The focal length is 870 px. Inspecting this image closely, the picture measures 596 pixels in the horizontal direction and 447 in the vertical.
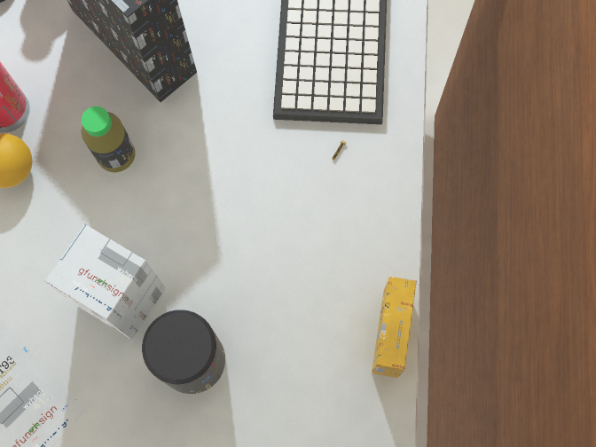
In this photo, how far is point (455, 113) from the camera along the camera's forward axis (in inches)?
67.80

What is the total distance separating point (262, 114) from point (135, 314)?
0.288 meters

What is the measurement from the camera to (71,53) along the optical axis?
107.0 cm

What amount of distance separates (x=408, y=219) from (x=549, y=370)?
227mm

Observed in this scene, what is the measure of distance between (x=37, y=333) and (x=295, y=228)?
0.315m

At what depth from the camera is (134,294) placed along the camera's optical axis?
88.5 cm

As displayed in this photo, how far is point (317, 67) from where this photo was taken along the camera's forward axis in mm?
1042

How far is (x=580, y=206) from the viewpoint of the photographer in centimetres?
84.6

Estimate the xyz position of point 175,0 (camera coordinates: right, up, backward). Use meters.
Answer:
(-0.127, 0.231, -0.897)

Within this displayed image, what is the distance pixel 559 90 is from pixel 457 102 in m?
0.762

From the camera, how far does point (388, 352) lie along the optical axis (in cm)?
89.0

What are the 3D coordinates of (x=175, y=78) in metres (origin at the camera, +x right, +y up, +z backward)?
(-0.146, 0.172, -1.030)

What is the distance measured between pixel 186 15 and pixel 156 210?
256mm

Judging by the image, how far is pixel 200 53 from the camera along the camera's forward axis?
1068 millimetres

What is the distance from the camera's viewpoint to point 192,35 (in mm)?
1075

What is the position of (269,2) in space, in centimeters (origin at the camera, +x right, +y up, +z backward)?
(-3.6, 27.7, -108.7)

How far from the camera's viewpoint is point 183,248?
99.8cm
